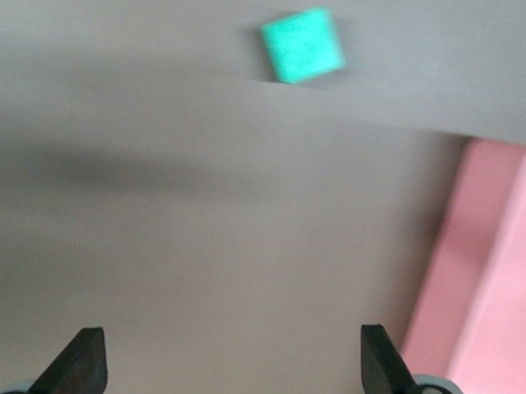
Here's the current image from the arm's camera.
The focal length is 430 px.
Robot, how far forward along the gripper's pointing direction is the pink bin near x=514, y=322 from your fingertips? 300 mm
Test item: indicate whether the pink bin near x=514, y=322 is located left or right of the gripper. right
